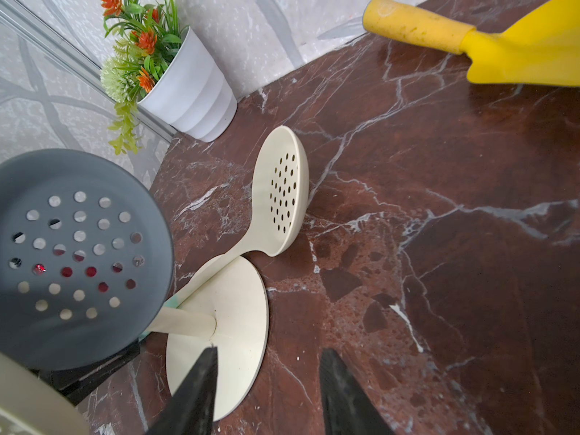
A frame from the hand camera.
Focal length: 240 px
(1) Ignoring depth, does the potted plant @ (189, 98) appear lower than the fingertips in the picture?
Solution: No.
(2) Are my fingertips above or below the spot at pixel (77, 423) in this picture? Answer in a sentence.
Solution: In the picture, the fingertips are above the spot at pixel (77, 423).
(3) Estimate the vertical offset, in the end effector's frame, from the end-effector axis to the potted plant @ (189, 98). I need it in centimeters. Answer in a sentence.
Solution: For the arm to point straight at the potted plant @ (189, 98), its up/down shift in the gripper's own frame is 7.5 cm up.
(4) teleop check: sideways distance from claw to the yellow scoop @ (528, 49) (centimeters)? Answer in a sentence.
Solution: The left/right displacement of the yellow scoop @ (528, 49) relative to the tool tip is 16.4 cm right.
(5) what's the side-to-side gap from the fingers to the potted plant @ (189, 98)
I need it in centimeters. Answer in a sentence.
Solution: Relative to the jaws, the side-to-side position of the potted plant @ (189, 98) is 11.2 cm left.
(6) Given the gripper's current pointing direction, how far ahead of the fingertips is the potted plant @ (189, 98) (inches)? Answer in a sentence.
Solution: The along-axis distance from the fingertips to the potted plant @ (189, 98) works out to 12.5 in.
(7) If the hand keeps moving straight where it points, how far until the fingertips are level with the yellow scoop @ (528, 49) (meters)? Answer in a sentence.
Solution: In the gripper's forward direction, the gap from the tips to the yellow scoop @ (528, 49) measures 0.121 m.
